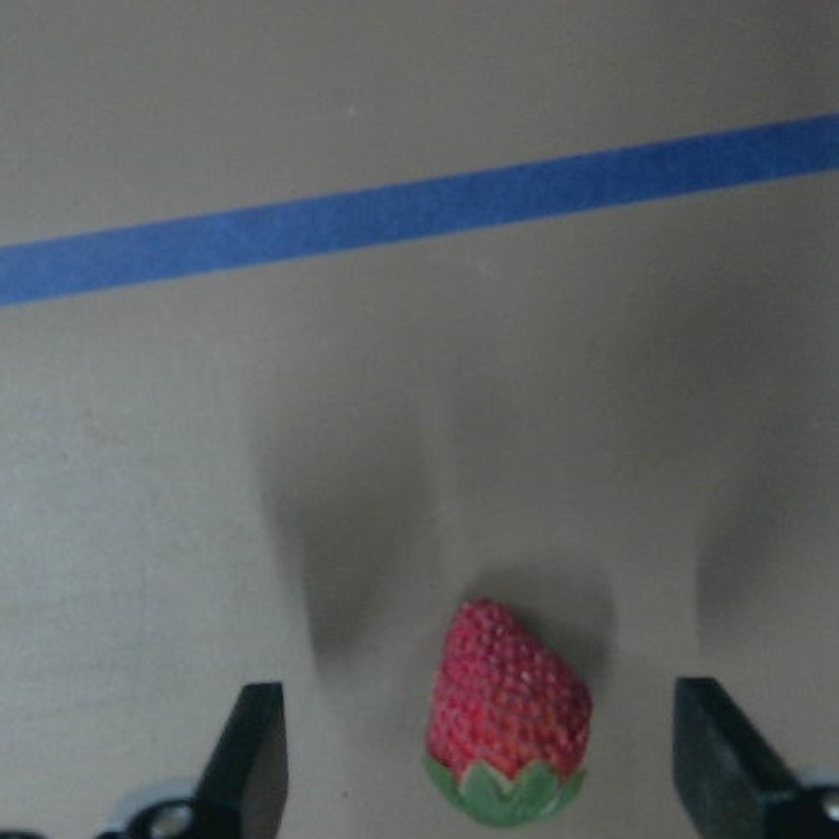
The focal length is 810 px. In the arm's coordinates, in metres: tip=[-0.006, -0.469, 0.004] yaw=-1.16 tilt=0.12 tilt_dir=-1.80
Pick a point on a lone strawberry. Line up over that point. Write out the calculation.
Lone strawberry: pixel (511, 707)
Where the gripper would land: (476, 714)
Gap right in the picture ~ 0.004 m
Gap up in the picture ~ 0.008 m
Picture right, in the arm's axes = (cos(yaw), sin(yaw)) = (cos(-1.16), sin(-1.16)) = (0.399, -0.917)
Picture up, in the arm's axes = (-sin(yaw), cos(yaw)) = (0.917, 0.399)
Move = gap right * picture right + gap up * picture up = 0.004 * (0.399, -0.917) + 0.008 * (0.917, 0.399) = (0.009, 0.000) m
Target = tip + move = (-0.006, -0.469) + (0.009, 0.000) = (0.003, -0.469) m
Length of the move = sqrt(0.009**2 + 0.000**2) = 0.009 m
Lined up to begin with (within 0.02 m)? 0.009 < 0.02, so yes
